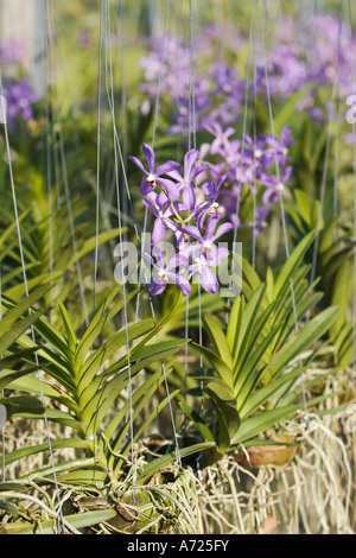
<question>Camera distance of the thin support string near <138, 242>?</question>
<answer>I'd estimate 78.4 cm.</answer>
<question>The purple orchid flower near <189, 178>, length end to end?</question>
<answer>I'd guess 4.9 cm.</answer>
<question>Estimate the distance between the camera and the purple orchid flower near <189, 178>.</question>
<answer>About 78.3 cm from the camera.</answer>
